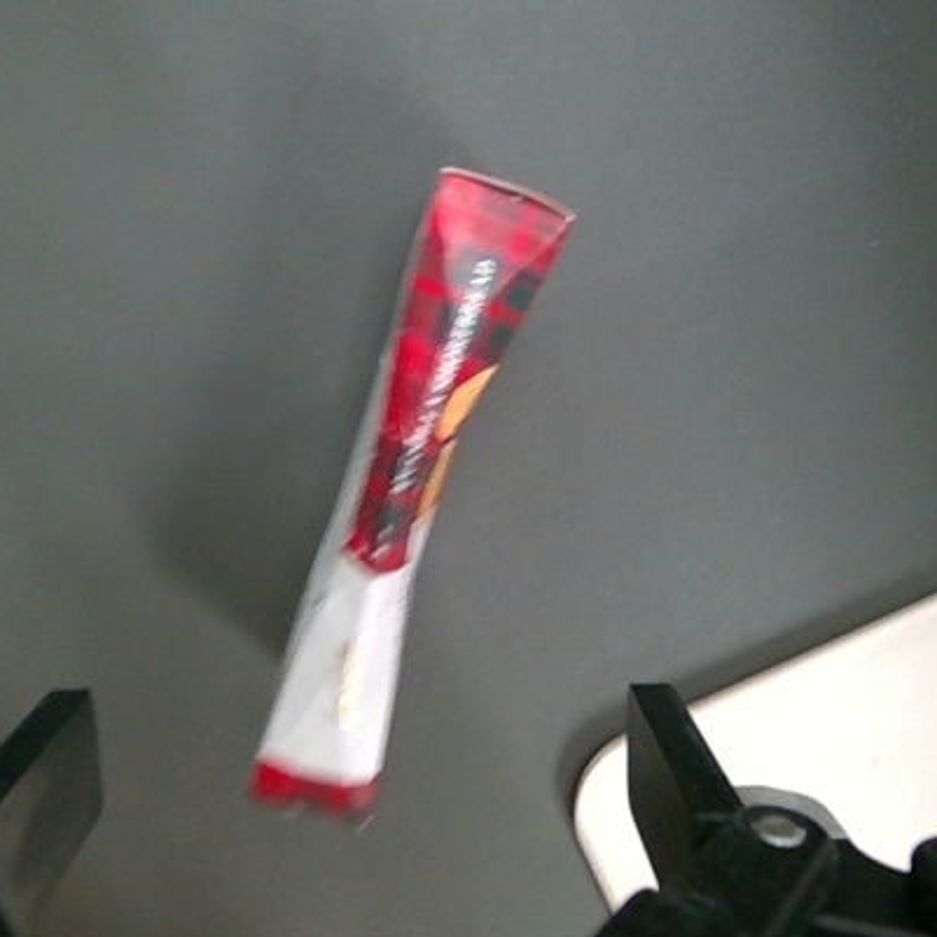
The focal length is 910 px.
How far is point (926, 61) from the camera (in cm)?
36.6
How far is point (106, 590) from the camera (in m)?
0.38
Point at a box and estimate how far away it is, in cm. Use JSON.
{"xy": [431, 419], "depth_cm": 26.4}
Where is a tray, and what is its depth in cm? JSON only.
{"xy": [928, 732], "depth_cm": 41.0}
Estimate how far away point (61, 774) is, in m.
0.13
